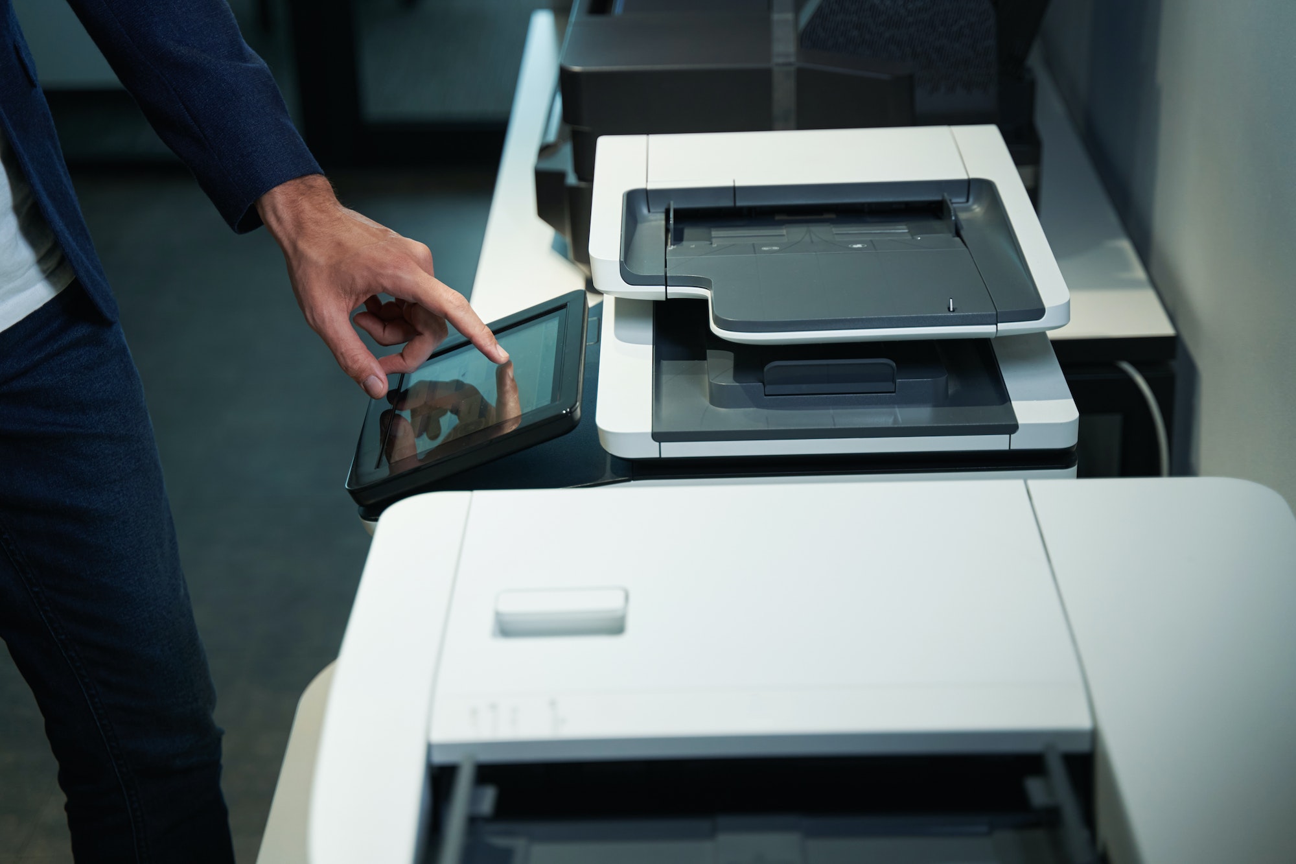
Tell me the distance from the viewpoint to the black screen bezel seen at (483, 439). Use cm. Depth: 151.4 centimeters.
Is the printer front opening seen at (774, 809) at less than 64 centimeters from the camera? No.
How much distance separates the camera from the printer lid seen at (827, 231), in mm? That's 1697 millimeters.
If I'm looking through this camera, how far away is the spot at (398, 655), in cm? 122.5 centimeters, roughly.
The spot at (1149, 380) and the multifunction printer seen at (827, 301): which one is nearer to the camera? Pretty sure it's the multifunction printer seen at (827, 301).
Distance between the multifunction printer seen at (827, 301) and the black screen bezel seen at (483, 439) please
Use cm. It comes to 33.3 centimeters.
